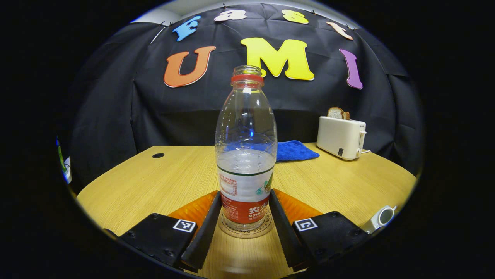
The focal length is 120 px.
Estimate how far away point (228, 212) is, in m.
0.117
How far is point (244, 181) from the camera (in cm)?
10.0
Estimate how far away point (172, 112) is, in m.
0.480
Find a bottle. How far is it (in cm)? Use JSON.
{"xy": [246, 126], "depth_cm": 9.4}
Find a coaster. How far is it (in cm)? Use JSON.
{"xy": [251, 233], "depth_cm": 11.8}
